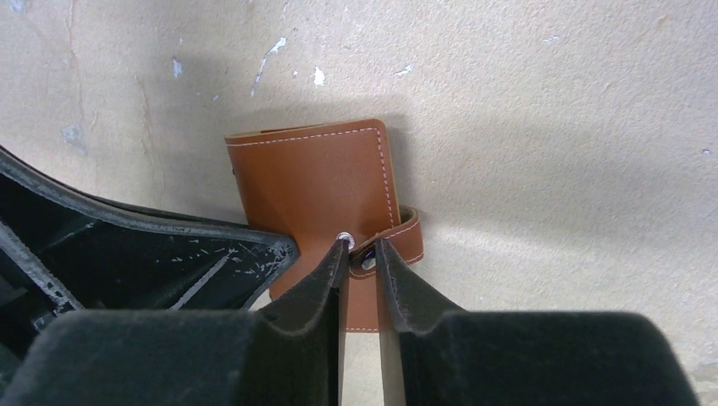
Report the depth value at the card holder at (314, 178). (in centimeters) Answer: 15.7
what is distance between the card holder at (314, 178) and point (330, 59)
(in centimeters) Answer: 5.0
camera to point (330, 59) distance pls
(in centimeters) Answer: 15.4
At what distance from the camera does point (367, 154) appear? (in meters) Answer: 0.147
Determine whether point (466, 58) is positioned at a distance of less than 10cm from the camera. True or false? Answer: False.
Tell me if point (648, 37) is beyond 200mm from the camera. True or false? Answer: False.
